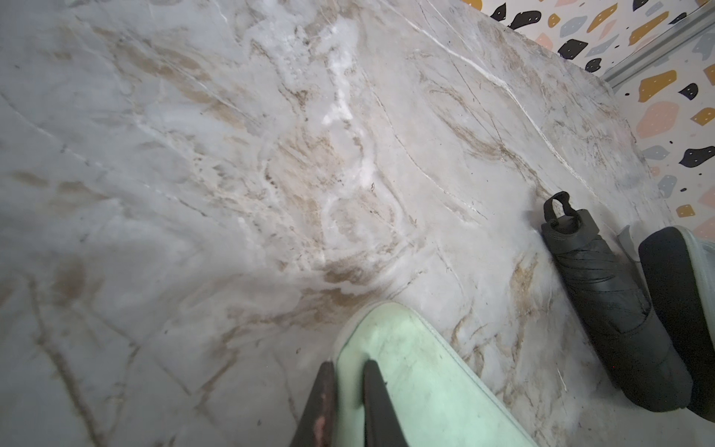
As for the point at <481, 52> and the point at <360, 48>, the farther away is the point at <481, 52>.
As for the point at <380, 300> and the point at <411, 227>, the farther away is the point at <411, 227>.
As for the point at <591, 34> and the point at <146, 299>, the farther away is the point at <591, 34>.
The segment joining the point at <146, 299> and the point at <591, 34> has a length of 68.7 centimetres.
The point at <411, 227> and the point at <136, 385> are 15.3 centimetres apart.
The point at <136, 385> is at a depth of 9.1 centimetres.
